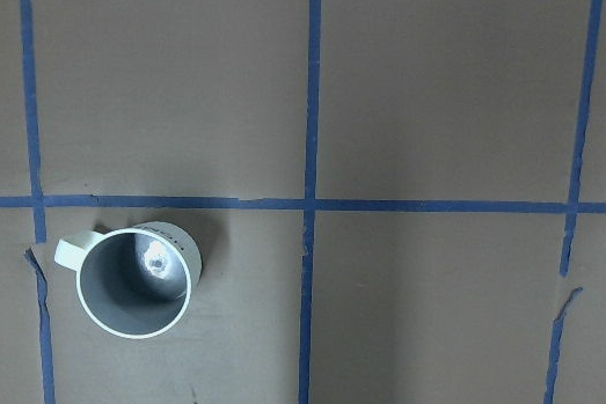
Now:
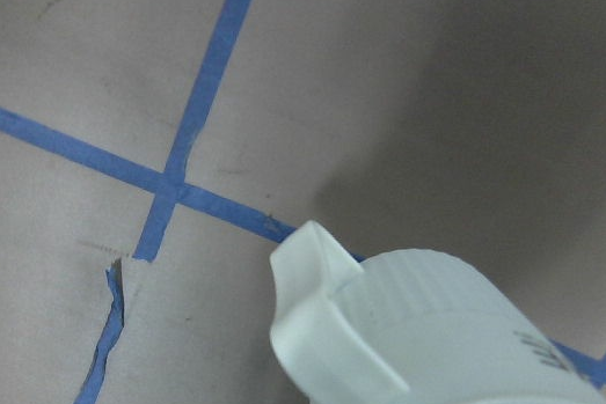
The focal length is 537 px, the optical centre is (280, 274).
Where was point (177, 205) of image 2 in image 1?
[45, 208]
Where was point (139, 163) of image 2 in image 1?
[18, 195]
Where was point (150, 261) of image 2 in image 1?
[44, 241]
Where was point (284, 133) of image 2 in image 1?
[78, 151]
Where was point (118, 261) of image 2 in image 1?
[29, 248]
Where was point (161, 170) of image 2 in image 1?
[30, 194]
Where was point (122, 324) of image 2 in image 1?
[45, 281]
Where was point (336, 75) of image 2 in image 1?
[89, 114]
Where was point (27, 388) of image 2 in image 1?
[13, 338]
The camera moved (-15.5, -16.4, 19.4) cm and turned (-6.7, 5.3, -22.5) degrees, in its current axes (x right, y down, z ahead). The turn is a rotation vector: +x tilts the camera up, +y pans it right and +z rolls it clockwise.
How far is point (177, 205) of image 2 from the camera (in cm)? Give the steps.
Same point in image 1: (45, 208)
Lens distortion: small
With the camera's turn undone = (45, 208) rotated by (6.7, -5.3, 22.5) degrees = (36, 38)
Parallax in y = 38 − 205 = -167 px
Pixels from centre = 38 − 274 = -236 px
Depth = (focal length × move down − pixels from centre × move ahead) / parallax = (537 × (-16.4) − (-236) × 19.4) / (-167) = (-8806.8 − (-4578.4)) / (-167) = -4228.4 / (-167) = 25.3 cm
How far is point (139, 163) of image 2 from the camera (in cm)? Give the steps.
Same point in image 1: (18, 195)
Lens distortion: small
With the camera's turn undone = (18, 195) rotated by (6.7, -5.3, 22.5) degrees = (12, 11)
Parallax in y = 11 − 163 = -152 px
Pixels from centre = 11 − 274 = -263 px
Depth = (focal length × move down − pixels from centre × move ahead) / parallax = (537 × (-16.4) − (-263) × 19.4) / (-152) = (-8806.8 − (-5102.2)) / (-152) = -3704.6 / (-152) = 24.4 cm
